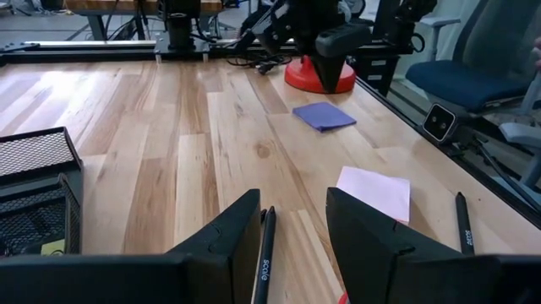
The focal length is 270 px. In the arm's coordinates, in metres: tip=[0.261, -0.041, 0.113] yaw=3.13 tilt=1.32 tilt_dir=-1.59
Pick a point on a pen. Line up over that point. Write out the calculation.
Pen: pixel (264, 266)
Spot straight below the gripper: below the picture
Error right in the picture ≈ -0.012 m
Error up in the picture ≈ 0.059 m
Picture right, in the arm's axes = (cos(yaw), sin(yaw)) = (cos(3.13), sin(3.13)) = (-1.000, 0.012)
Picture up, in the arm's axes = (-sin(yaw), cos(yaw)) = (-0.012, -1.000)
Move = error right × picture right + error up × picture up = -0.012 × (-1.000, 0.012) + 0.059 × (-0.012, -1.000) = (0.011, -0.059) m
Target = tip + move = (0.261, -0.041) + (0.011, -0.059) = (0.272, -0.100) m
Length of the move = √(0.011² + (-0.059)²) = 0.060 m
Lined up before moving (within 0.02 m)? 0.060 ≥ 0.02, so no
